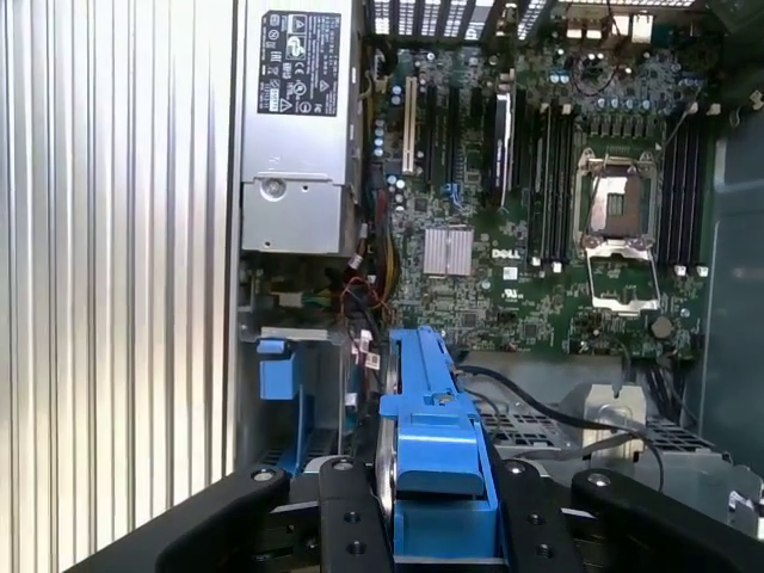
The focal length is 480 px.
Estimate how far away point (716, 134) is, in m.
0.445
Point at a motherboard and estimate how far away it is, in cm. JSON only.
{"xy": [544, 170], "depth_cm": 44.3}
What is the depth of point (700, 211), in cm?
44.8
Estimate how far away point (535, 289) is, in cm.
45.2
